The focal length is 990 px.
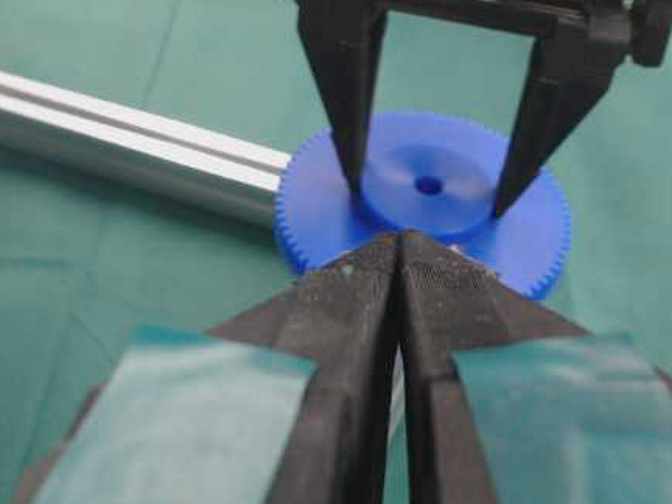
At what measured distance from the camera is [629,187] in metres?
0.48

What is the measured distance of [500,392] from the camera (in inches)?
2.60

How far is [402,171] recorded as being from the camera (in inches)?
11.98

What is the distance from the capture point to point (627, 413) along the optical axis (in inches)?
2.46

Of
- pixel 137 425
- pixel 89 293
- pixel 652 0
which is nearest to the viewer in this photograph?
pixel 137 425

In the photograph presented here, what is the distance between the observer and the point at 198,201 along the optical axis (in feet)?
1.50

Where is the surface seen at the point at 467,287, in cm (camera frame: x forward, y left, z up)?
(9.4, -1.2, -0.3)

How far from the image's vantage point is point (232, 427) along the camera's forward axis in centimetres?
6.3

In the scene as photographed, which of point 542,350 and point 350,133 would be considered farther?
point 350,133

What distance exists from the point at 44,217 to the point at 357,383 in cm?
41.1

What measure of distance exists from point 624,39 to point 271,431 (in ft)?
0.77

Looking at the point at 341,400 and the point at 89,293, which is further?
the point at 89,293

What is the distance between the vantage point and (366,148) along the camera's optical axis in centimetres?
29.4

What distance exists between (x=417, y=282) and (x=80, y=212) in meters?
0.39

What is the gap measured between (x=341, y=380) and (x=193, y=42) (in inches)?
20.02

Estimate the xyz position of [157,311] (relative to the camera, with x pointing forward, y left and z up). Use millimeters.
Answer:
(422, 75, -25)

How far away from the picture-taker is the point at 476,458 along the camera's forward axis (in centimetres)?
6.1

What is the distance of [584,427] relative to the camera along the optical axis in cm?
6.2

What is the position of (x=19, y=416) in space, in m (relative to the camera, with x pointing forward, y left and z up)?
(0.389, 0.122, -0.063)

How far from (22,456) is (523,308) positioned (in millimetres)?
329

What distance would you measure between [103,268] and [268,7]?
217 millimetres

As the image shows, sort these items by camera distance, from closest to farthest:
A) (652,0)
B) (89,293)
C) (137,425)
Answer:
(137,425) → (652,0) → (89,293)

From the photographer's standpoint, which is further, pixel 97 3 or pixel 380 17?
pixel 97 3
